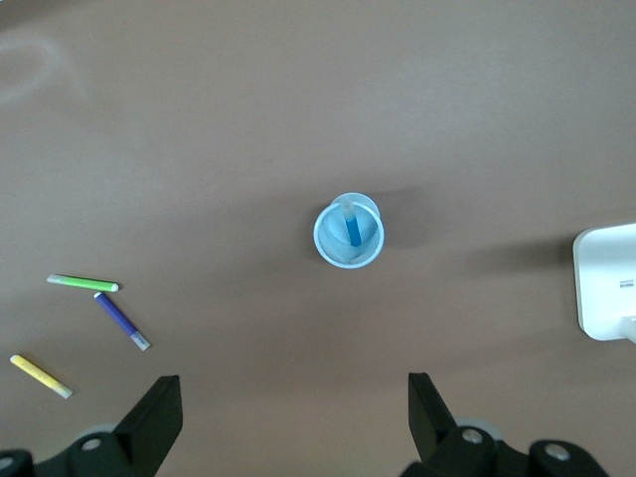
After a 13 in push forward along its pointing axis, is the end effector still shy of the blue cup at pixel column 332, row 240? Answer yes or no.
Yes
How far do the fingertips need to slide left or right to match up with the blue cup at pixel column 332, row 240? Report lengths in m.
Close to 0.033 m right.
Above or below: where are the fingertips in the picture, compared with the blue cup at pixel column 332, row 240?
In the picture, the fingertips are below the blue cup at pixel column 332, row 240.
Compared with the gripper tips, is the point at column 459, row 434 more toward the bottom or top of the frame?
The point at column 459, row 434 is closer to the bottom edge than the gripper tips.
